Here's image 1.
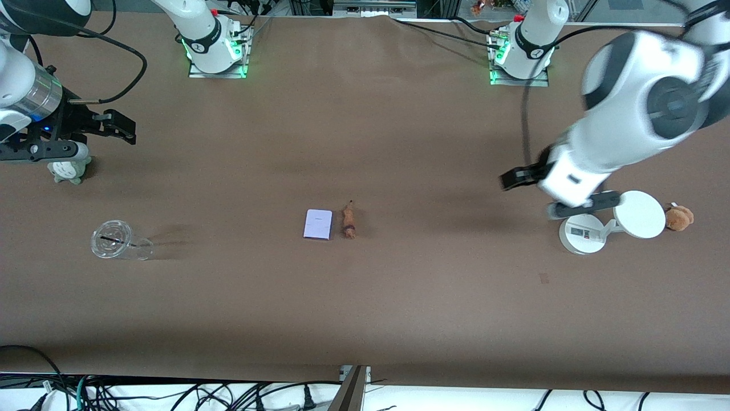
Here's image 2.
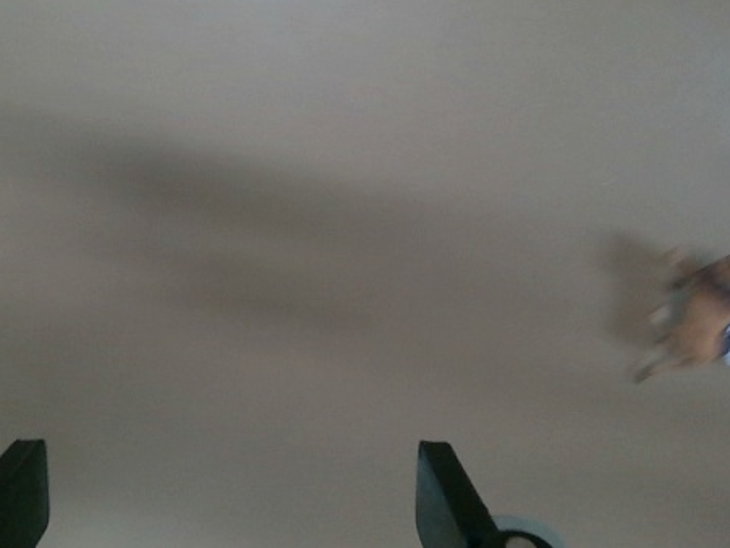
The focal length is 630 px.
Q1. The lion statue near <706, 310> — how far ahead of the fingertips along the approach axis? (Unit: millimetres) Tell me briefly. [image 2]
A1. 292mm forward.

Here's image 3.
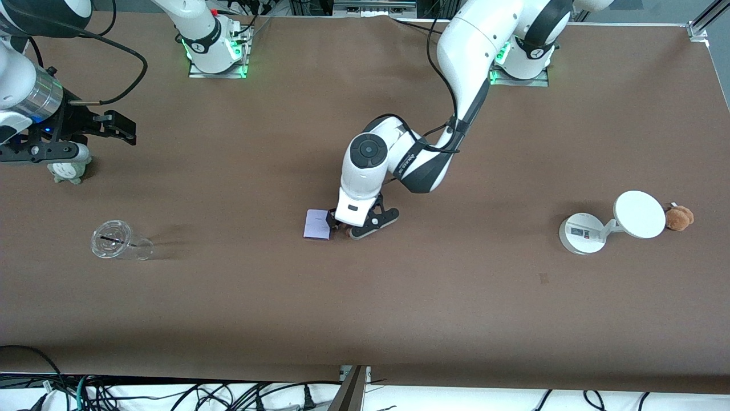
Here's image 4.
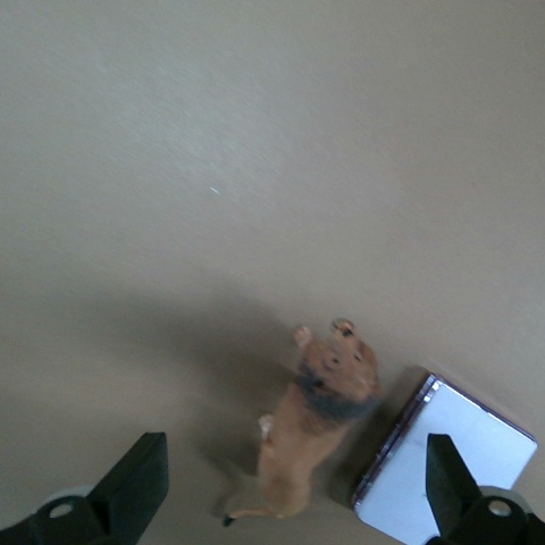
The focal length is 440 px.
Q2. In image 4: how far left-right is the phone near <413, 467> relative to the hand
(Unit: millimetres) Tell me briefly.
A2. Probably 56mm right.

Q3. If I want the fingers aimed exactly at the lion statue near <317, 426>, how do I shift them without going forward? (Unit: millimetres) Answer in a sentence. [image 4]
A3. Go 7mm right and 2mm up.

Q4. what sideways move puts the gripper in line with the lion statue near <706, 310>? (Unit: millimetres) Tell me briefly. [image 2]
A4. Best guess: 328mm right.

